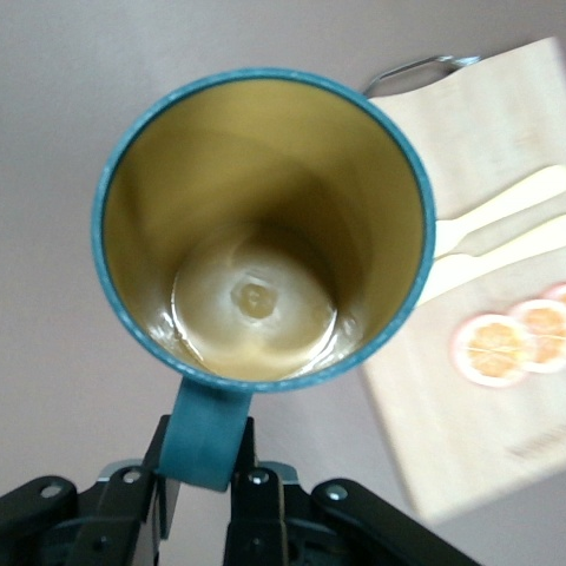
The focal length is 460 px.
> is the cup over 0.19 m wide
no
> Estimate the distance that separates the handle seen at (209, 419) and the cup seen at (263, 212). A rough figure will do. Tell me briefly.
That's roughly 0.09 m.
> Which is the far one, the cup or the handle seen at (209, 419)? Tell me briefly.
The cup, I'd say.
